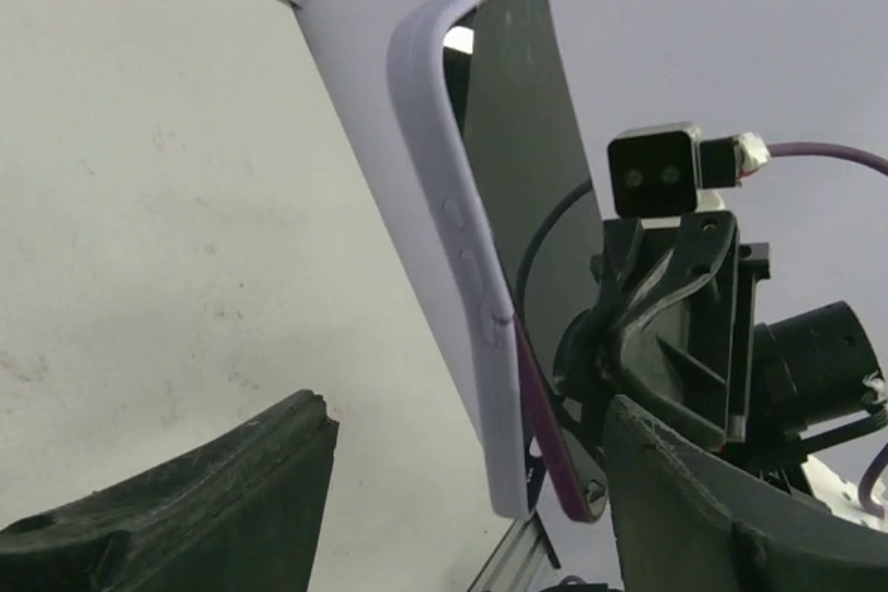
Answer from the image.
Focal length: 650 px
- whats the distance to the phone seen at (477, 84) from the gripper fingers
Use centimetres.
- The fingertips are 7.0 cm from the phone seen at (477, 84).
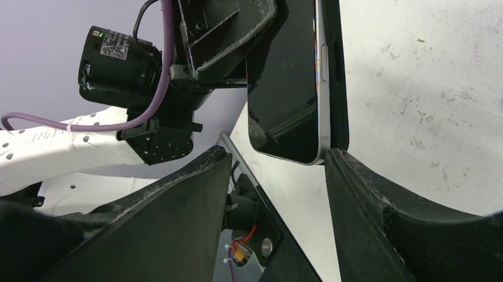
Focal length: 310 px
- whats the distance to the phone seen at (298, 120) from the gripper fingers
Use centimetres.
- The fingertips are 2.2 cm from the phone seen at (298, 120).
